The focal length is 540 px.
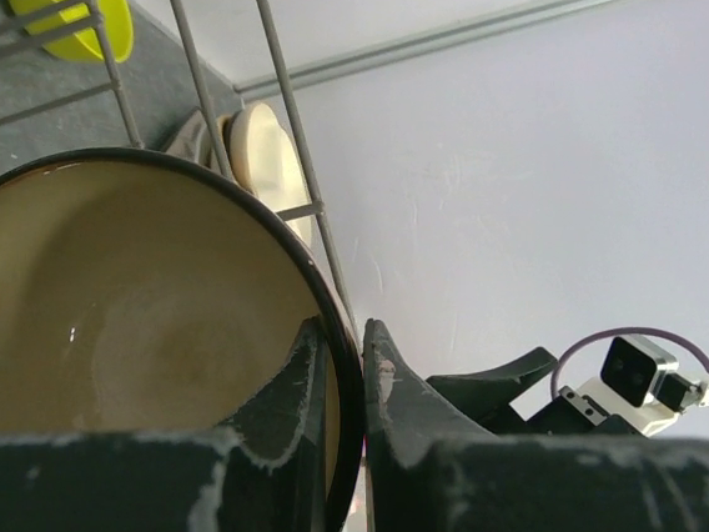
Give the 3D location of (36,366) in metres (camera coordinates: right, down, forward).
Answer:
(-0.097, 0.031, 0.164)

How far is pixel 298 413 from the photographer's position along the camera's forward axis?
8.3cm

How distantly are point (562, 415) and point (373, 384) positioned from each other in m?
0.352

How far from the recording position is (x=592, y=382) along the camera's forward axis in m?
0.411

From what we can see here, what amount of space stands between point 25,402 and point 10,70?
340 millimetres

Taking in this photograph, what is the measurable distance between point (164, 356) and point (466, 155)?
78.1 cm

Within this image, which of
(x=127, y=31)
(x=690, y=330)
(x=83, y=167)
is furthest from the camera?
(x=690, y=330)

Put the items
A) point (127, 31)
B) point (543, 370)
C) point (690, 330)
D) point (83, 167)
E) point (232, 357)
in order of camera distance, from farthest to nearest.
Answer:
point (690, 330), point (127, 31), point (543, 370), point (232, 357), point (83, 167)

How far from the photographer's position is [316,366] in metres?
0.106

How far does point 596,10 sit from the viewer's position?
846 millimetres

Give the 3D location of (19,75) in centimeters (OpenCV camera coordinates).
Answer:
(-25.6, -14.5, 40.7)

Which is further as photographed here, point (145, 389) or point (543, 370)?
point (543, 370)

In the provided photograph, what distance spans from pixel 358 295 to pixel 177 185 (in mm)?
773

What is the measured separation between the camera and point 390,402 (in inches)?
3.44

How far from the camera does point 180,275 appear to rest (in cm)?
16.0

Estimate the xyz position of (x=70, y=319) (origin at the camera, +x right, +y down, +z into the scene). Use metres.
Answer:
(-0.087, 0.016, 0.165)

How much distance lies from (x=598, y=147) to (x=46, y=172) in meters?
0.857

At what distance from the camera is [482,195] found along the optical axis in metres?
0.875

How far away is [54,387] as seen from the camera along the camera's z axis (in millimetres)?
166

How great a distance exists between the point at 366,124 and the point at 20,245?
801 mm

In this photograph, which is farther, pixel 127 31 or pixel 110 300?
pixel 127 31

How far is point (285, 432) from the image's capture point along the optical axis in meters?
0.075

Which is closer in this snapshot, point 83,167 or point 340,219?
point 83,167
